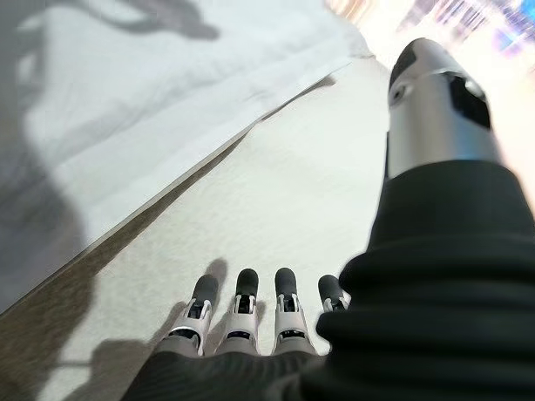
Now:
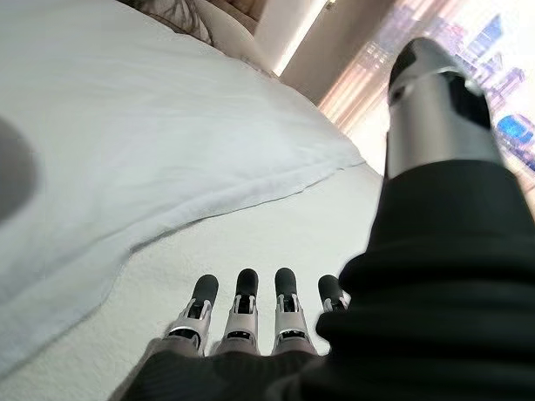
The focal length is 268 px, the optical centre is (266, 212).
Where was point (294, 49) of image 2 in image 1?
out of view
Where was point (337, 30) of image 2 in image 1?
out of view
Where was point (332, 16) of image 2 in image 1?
out of view
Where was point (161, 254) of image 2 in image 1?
[185, 102]
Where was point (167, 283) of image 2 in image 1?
[198, 135]
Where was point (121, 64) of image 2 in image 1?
out of view
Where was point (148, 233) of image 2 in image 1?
[164, 75]
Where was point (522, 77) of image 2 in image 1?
out of view
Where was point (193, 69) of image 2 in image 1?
out of view
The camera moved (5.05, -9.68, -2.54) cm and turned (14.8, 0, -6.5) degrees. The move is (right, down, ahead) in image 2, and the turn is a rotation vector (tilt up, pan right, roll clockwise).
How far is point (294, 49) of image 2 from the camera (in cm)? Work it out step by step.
Same point in image 1: out of view, so can't triangulate
Depth ≈ 294.8 cm
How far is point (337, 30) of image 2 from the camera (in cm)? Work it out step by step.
Same point in image 1: out of view, so can't triangulate
Depth ≈ 270.3 cm
